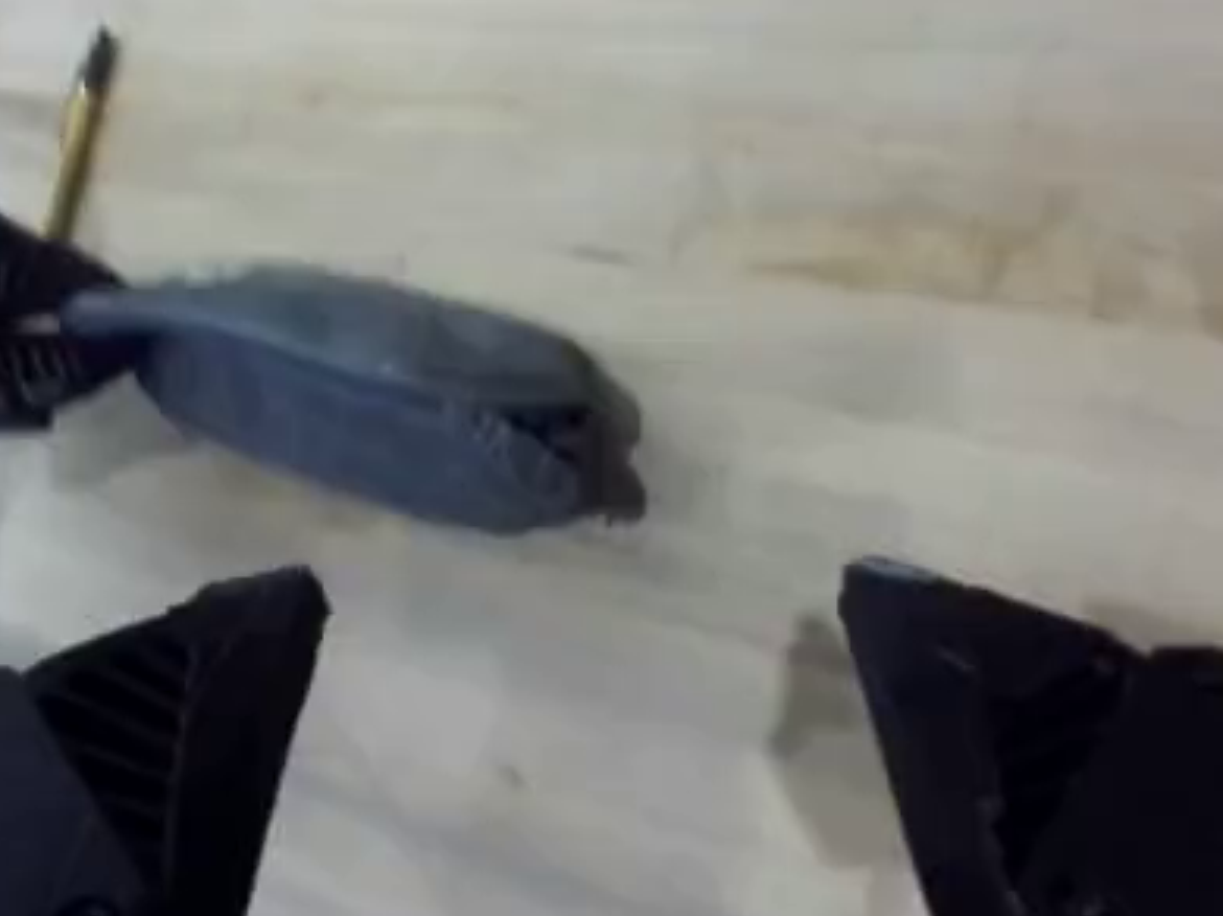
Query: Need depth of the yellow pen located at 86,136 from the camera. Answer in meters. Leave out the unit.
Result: 0.590
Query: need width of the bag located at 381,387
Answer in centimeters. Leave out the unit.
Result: 8.3
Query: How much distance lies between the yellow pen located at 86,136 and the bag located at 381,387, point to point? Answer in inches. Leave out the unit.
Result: 12.3
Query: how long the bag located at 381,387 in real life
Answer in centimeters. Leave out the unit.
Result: 22.5
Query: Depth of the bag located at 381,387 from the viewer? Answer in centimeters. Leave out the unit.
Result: 39.0
